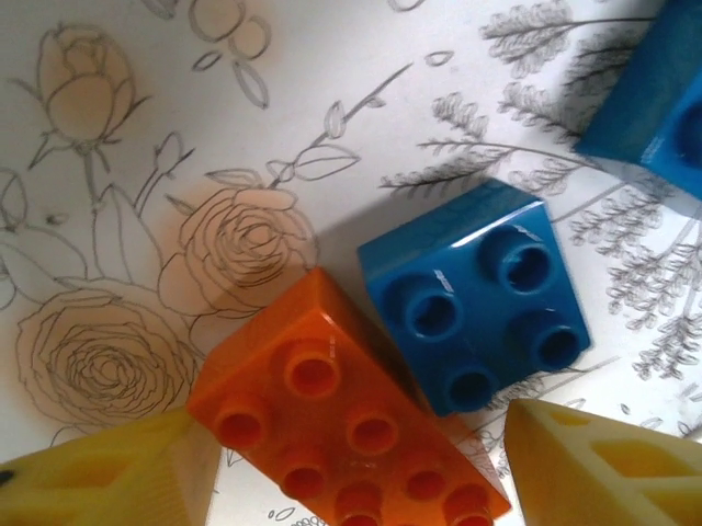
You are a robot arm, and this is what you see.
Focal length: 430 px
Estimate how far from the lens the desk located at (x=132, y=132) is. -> Its depth is about 3.0 inches.
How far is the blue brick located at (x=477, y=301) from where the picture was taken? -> 2.8 inches from the camera.
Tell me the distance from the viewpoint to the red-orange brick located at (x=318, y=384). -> Roughly 2.8 inches from the viewpoint.
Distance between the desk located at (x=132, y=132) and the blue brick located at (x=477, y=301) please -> approx 2.7 inches
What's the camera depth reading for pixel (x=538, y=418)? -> Pixel (x=538, y=418) sits about 3.1 inches away.
